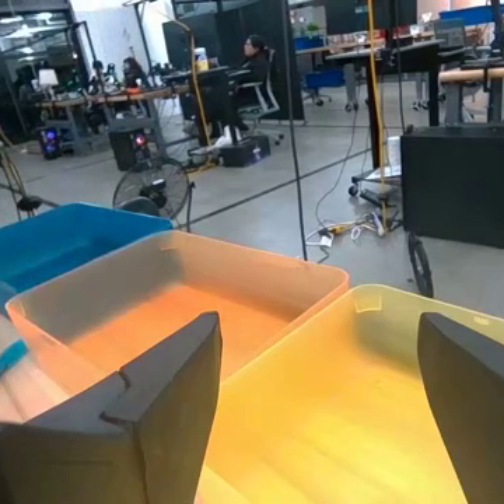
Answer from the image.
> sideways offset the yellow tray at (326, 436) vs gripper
right by 2.0 centimeters
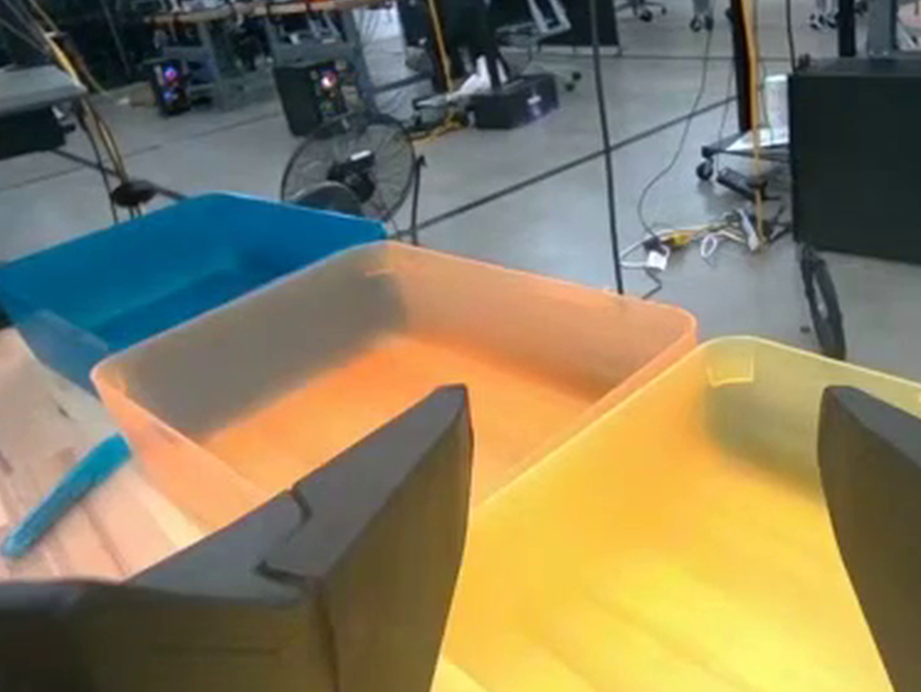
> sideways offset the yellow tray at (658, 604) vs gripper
right by 2.0 centimeters
